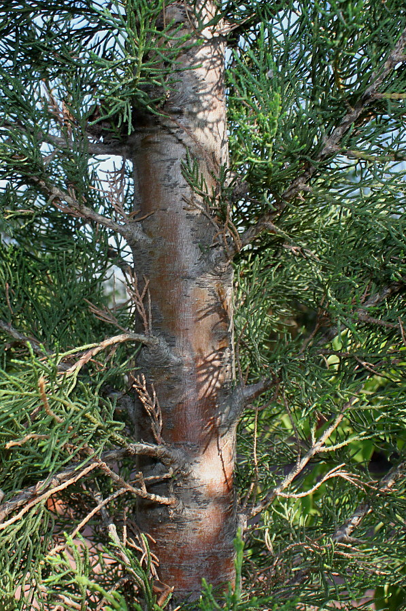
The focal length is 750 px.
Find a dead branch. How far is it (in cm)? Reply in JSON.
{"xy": [88, 213], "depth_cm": 82.8}
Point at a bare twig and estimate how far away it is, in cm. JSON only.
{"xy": [302, 461], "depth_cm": 85.5}
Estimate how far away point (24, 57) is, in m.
0.879
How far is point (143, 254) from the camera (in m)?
0.842
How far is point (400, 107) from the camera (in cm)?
73.4
